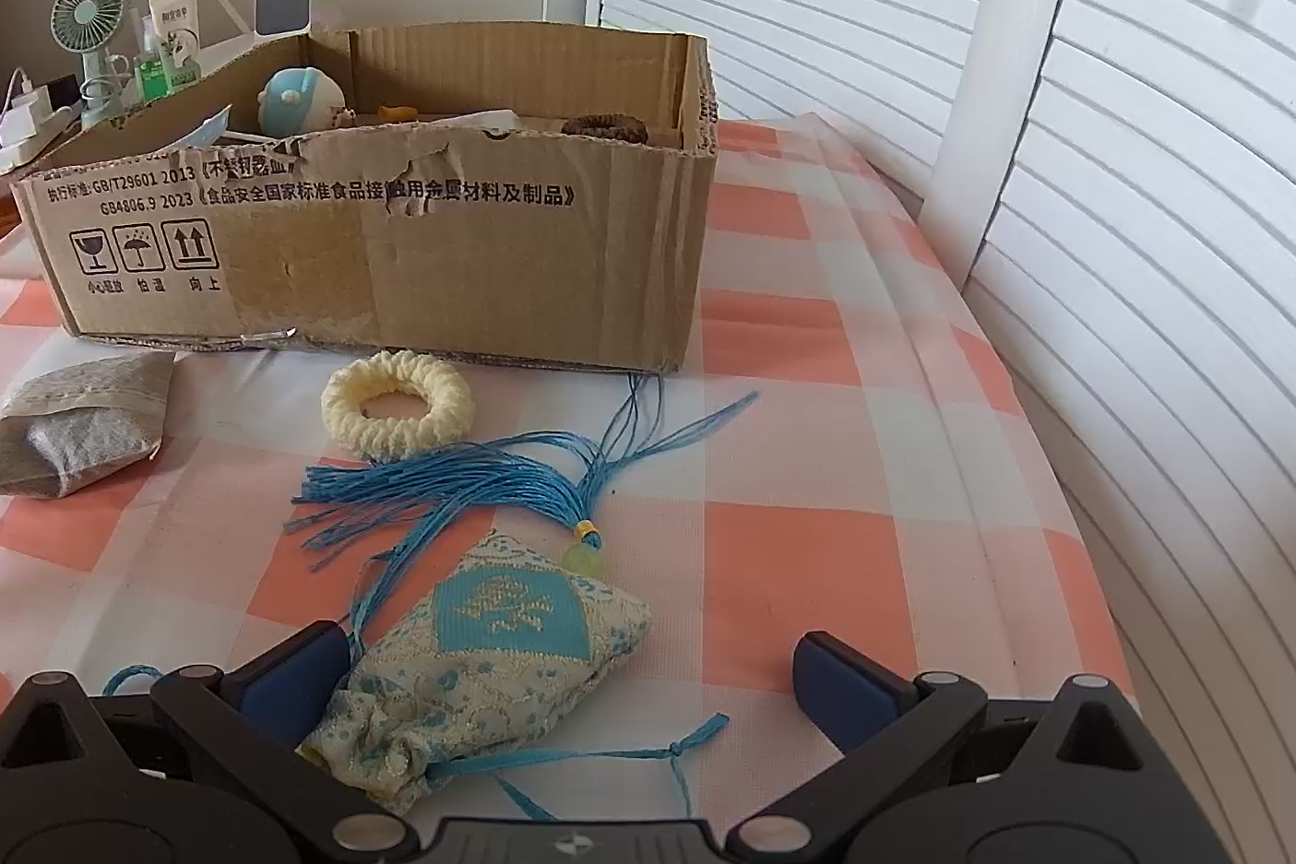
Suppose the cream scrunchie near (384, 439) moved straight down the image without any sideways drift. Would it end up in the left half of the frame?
yes
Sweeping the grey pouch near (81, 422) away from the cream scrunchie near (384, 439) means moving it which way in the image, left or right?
left
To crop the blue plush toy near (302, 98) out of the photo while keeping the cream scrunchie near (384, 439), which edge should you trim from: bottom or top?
top
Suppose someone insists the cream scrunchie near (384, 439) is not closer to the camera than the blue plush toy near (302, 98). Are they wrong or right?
wrong
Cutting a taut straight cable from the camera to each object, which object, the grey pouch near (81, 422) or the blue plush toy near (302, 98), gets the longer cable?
the blue plush toy
